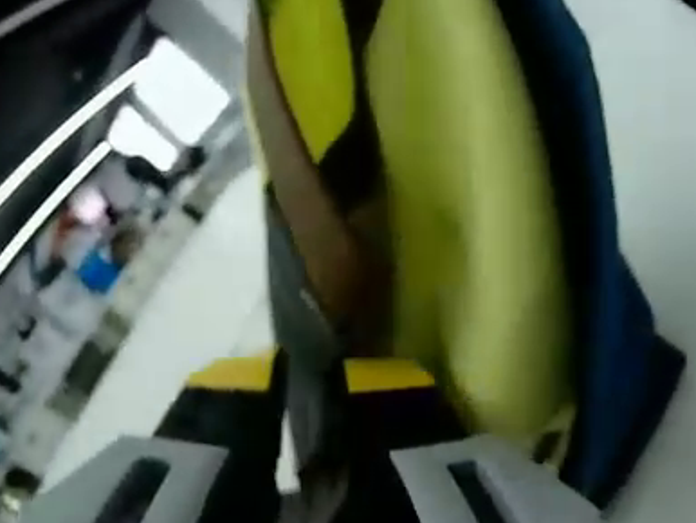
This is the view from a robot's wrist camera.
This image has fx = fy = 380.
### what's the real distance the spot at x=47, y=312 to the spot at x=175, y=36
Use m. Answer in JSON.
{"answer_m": 3.71}

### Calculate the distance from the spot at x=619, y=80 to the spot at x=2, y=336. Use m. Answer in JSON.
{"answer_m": 7.99}

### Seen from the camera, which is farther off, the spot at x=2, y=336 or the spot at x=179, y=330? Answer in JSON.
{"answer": "spot at x=2, y=336"}

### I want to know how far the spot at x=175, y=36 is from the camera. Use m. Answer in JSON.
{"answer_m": 3.76}

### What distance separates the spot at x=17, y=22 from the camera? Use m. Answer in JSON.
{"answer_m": 1.58}

